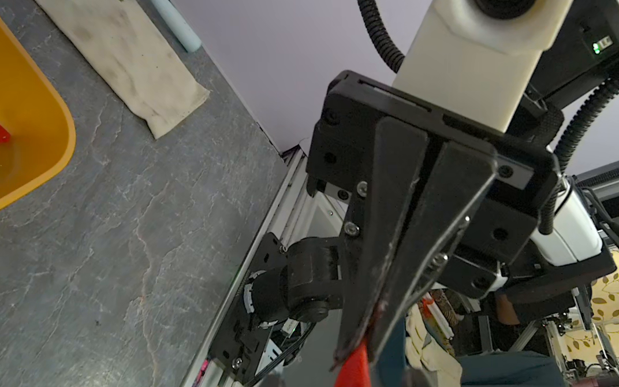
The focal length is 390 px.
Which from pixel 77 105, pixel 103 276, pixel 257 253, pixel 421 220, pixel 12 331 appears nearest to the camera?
pixel 421 220

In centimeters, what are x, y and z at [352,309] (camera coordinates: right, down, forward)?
(1.1, 2.8, 10.1)

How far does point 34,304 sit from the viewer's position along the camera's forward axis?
0.343 meters

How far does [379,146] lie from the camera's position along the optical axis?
12.2 centimetres

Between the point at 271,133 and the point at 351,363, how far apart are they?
0.668m

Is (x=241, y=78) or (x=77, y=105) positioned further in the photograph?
(x=241, y=78)

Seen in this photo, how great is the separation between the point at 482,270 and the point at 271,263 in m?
0.464

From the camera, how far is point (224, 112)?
0.620 meters

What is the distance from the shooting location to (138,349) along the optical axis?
1.316 feet

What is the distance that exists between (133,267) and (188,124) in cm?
20.6

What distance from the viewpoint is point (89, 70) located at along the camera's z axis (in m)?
0.450

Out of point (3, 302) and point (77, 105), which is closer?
point (3, 302)

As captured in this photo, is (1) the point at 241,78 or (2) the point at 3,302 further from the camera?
(1) the point at 241,78

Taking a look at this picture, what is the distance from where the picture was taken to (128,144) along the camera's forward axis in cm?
46.0

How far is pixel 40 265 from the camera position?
0.355 metres

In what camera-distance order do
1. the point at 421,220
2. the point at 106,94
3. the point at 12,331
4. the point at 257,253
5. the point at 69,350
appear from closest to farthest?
1. the point at 421,220
2. the point at 12,331
3. the point at 69,350
4. the point at 106,94
5. the point at 257,253

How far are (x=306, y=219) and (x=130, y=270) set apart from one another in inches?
13.70

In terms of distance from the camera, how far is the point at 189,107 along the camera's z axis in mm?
552

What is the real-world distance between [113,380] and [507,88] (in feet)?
1.300

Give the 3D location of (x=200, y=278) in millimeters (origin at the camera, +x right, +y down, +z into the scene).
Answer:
(-128, 95, 485)

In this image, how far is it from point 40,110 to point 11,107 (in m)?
0.028

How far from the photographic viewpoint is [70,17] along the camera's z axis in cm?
44.1

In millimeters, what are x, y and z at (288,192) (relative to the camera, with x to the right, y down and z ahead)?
(-34, -3, 696)
